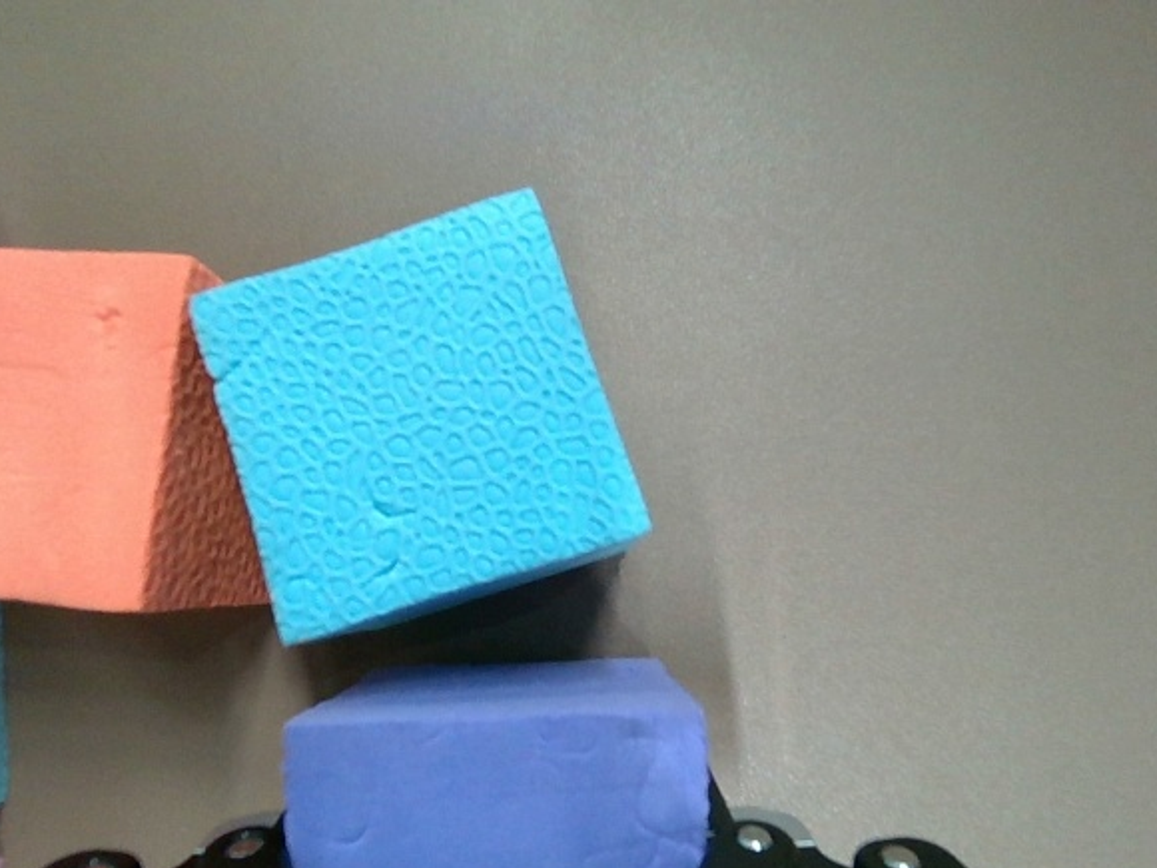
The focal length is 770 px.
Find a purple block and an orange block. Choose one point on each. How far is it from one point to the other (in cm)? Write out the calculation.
Purple block: at (481, 809), depth ≈ 10.3 cm
Orange block: at (82, 489), depth ≈ 12.2 cm
Difference in the image plane ≈ 7.8 cm
Depth difference = 12.2 − 10.3 = 1.9 cm
Straight-line distance = √(difference in the image plane² + depth difference²) = √(7.8² + 1.9²) = 8.0 cm
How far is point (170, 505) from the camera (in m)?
0.125
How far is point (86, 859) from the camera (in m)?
0.105
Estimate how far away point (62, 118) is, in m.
0.196
